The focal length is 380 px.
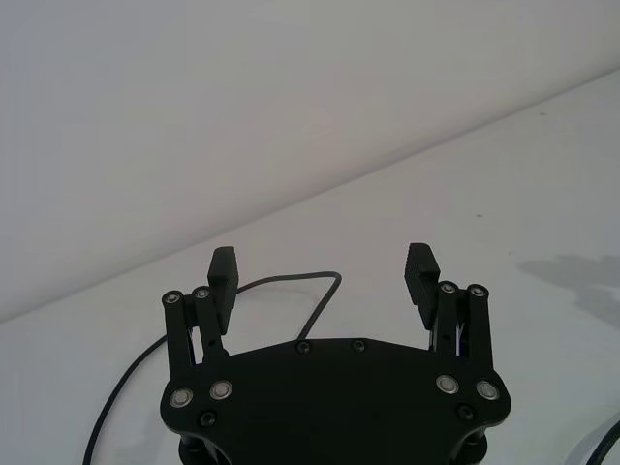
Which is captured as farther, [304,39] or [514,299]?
[304,39]

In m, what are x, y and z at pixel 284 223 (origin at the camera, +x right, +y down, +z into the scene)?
(-0.035, -0.015, 0.537)

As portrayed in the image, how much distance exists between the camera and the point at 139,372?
39.2 cm

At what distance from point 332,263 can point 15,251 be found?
35.6 cm

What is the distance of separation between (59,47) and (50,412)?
0.357 meters

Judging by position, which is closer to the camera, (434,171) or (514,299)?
(514,299)

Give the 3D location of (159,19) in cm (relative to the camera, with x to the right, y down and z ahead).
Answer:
(-15.9, -22.8, 40.1)

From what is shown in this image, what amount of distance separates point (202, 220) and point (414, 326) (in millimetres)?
297

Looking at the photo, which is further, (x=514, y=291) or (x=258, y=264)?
(x=258, y=264)

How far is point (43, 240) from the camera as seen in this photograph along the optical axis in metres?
0.423

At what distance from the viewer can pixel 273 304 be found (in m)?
0.428

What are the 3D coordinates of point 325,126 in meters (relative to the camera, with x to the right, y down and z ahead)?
(0.024, -0.150, 0.532)

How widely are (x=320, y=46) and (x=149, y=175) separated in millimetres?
270

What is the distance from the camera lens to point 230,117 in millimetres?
468

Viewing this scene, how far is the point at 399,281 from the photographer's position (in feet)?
1.366

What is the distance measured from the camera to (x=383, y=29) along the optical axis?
20.60 inches

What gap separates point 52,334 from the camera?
450 mm

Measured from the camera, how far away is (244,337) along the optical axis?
1.298 ft

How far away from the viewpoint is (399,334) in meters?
0.356

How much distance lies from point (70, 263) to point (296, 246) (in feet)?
0.896

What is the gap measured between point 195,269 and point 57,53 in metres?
0.279
